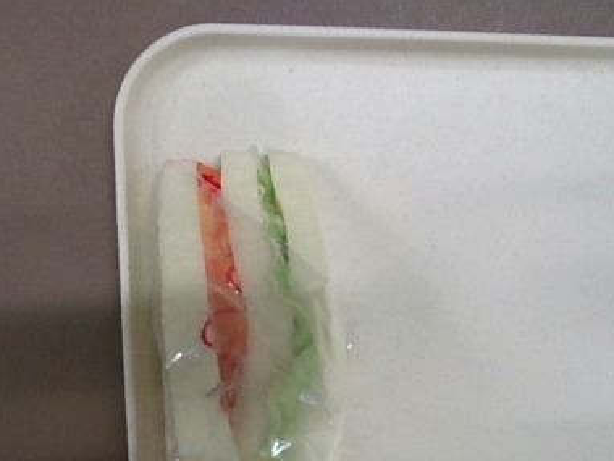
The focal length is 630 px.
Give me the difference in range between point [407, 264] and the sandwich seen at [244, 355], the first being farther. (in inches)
Estimated 3.4 in.
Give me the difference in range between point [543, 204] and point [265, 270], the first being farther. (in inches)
Estimated 2.9 in.
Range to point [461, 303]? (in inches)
9.2 in or so.
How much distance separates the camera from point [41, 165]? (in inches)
Somewhere near 9.0 in.
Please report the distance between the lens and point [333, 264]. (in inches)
9.1 in, roughly.
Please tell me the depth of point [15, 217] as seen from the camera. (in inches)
Roughly 9.1 in from the viewpoint.
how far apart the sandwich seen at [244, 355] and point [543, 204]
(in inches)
Roughly 5.5 in in a straight line.
